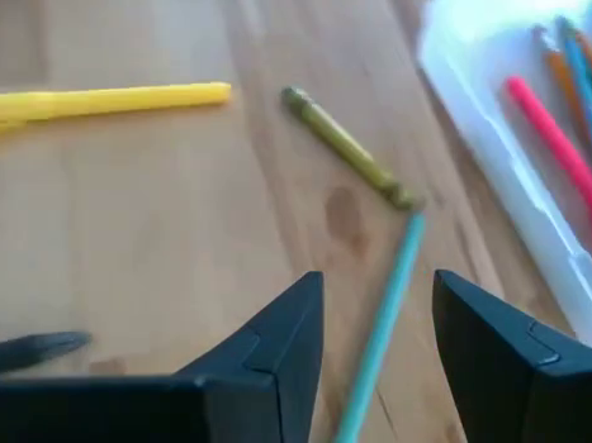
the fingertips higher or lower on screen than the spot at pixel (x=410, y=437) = higher
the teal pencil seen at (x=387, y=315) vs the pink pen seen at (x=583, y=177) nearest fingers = teal pencil
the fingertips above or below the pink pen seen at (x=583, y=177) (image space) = below
